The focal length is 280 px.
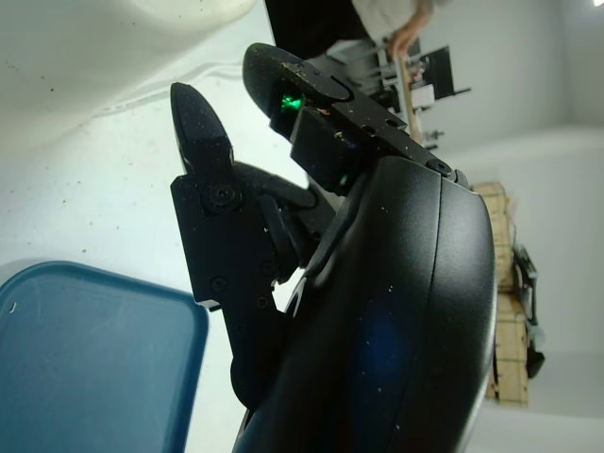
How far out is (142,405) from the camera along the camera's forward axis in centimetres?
21.3

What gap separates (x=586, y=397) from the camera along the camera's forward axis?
2299mm

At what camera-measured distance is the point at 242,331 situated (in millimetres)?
70

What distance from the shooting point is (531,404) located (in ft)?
8.08

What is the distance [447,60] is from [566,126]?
1307 mm

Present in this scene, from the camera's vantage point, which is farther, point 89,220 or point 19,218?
point 89,220

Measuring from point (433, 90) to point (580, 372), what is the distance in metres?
2.99

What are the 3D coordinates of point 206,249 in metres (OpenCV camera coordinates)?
(-0.023, 0.008, 0.077)

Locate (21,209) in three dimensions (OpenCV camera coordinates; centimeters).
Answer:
(-16.5, -0.7, 17.0)

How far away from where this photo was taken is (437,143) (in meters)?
3.20

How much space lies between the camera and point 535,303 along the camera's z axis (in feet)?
8.29

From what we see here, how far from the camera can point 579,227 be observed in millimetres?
2471

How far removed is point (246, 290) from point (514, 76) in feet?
12.65

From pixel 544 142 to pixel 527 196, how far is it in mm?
546

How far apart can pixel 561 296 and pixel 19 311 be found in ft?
11.81

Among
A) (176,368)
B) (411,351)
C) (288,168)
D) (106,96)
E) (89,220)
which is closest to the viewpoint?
(411,351)

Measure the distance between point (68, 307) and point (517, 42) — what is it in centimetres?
396.8

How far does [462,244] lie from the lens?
65mm

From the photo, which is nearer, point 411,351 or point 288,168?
point 411,351

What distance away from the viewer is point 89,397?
0.18 metres

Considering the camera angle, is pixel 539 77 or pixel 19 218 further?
pixel 539 77

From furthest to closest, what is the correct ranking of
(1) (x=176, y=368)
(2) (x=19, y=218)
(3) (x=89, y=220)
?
(1) (x=176, y=368), (3) (x=89, y=220), (2) (x=19, y=218)

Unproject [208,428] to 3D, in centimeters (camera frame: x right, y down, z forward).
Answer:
(-7.8, 19.4, 26.3)
